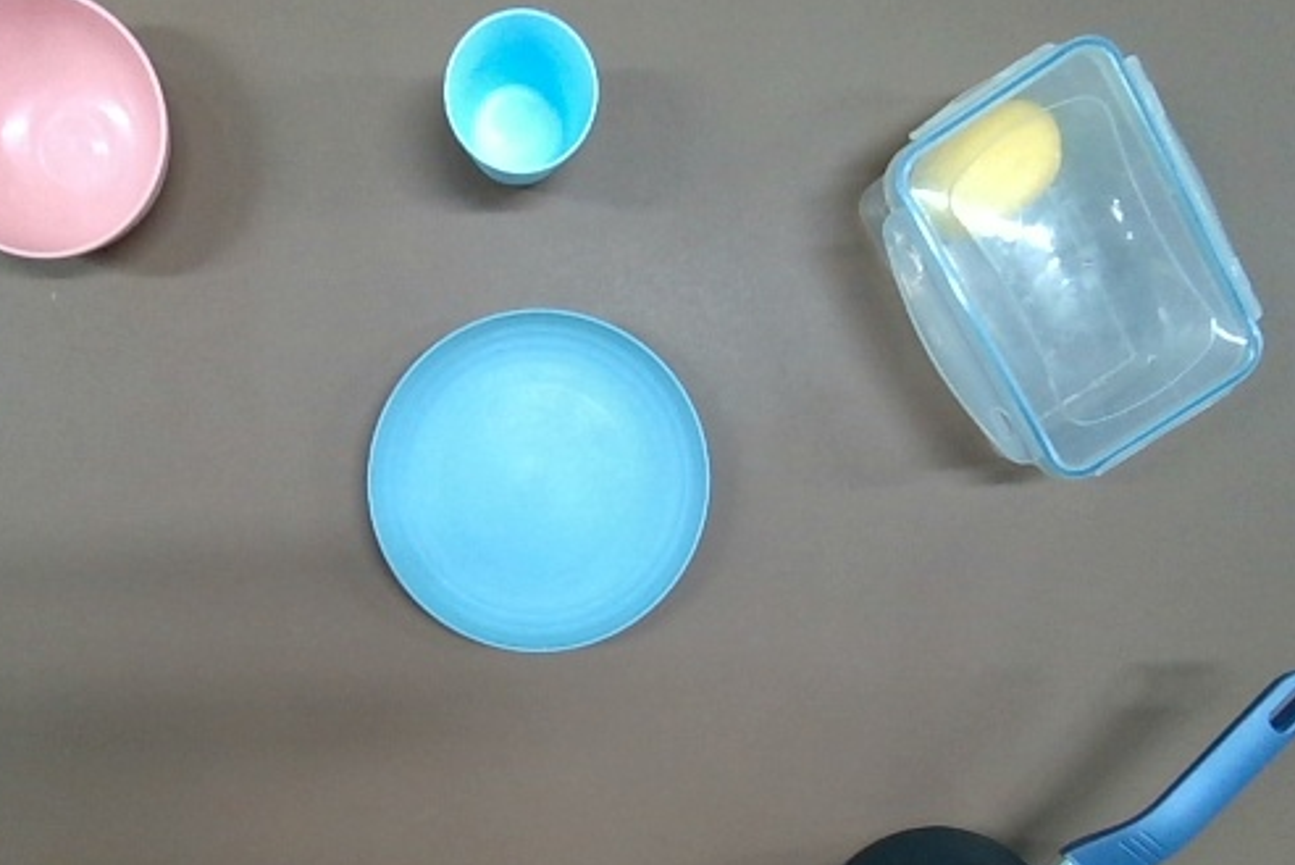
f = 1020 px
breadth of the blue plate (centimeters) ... 20.5
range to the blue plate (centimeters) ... 61.4
